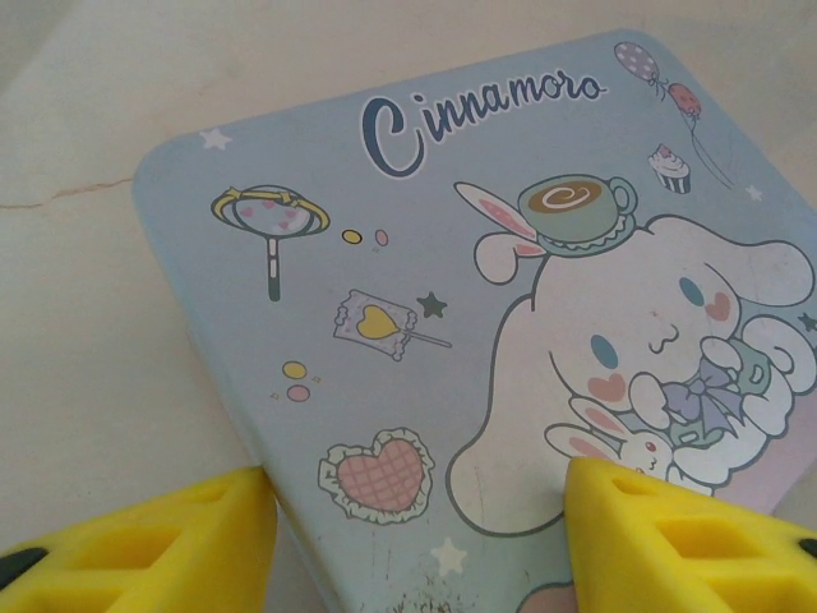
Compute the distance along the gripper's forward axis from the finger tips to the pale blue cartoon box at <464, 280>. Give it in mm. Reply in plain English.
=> The approach depth from the fingertips to the pale blue cartoon box at <464, 280> is about 28 mm.
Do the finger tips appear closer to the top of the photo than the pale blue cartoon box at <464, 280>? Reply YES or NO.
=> NO.
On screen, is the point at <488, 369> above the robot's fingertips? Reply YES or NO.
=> YES.
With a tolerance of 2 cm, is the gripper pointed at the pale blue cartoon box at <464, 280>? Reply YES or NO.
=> NO
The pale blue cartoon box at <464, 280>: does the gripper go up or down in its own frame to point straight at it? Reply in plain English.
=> For pointing at the pale blue cartoon box at <464, 280>, the required vertical shift in the gripper's frame is up.
